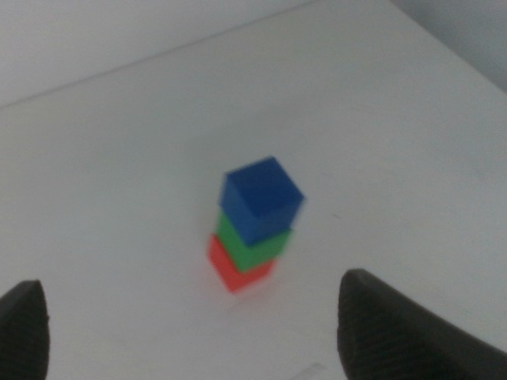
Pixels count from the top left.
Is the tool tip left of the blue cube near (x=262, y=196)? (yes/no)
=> Yes
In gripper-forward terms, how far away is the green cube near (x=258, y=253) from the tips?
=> Roughly 0.288 meters
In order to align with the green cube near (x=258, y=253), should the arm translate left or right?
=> Right
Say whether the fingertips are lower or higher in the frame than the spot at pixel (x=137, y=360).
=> Higher
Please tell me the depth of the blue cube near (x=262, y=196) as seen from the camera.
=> Roughly 0.396 meters
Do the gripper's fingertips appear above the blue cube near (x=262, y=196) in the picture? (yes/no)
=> No
